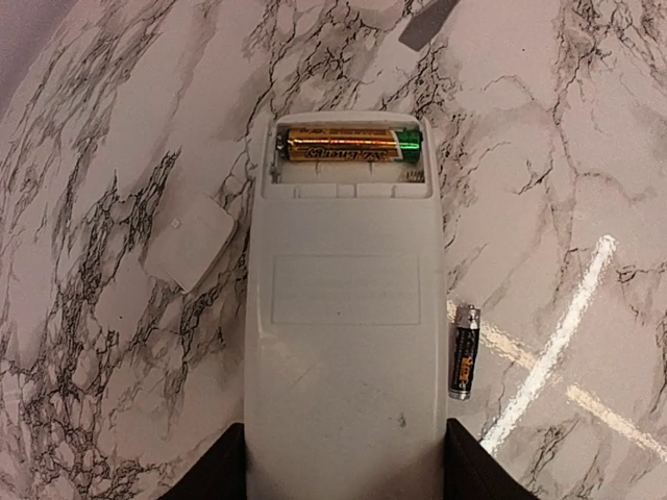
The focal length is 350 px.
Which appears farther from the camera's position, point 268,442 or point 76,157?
point 76,157

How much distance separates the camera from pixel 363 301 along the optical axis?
8.7cm

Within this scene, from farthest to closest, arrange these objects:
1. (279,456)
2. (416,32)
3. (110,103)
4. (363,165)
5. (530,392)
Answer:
(110,103), (416,32), (530,392), (363,165), (279,456)

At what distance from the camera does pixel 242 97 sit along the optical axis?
0.624ft

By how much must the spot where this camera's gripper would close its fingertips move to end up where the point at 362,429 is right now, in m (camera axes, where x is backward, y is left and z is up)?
(0.014, -0.004, 0.011)

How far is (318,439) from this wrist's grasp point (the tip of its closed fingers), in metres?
0.02

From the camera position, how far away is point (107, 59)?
22.6 cm

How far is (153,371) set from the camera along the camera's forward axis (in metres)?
0.18

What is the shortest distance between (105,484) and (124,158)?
24.0 cm

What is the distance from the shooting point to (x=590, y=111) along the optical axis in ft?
0.49

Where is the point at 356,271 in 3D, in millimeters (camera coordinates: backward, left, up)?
(-89, -4, -4)

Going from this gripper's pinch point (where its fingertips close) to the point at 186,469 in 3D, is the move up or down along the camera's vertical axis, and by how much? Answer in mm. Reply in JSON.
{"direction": "down", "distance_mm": 75}

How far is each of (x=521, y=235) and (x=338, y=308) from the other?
4.42 inches

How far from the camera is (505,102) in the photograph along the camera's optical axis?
16.1 centimetres

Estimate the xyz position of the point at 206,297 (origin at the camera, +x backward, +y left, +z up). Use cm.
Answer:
(-18.0, 7.2, -2.2)

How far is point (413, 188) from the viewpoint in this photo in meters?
0.10

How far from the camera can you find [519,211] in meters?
0.15

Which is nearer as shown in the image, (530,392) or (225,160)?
(530,392)

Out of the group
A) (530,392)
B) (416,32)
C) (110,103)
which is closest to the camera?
(530,392)

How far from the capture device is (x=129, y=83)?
21.4 cm

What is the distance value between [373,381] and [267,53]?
0.20 meters

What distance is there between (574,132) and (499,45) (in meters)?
0.07

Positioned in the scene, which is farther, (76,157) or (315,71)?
(76,157)

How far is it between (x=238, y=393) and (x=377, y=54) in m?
0.20

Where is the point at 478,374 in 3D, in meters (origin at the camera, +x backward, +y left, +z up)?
(-0.150, -0.065, -0.055)

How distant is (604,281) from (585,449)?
3.48 inches

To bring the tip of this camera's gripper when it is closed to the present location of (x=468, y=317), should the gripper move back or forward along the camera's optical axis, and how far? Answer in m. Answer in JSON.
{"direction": "forward", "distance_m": 0.054}
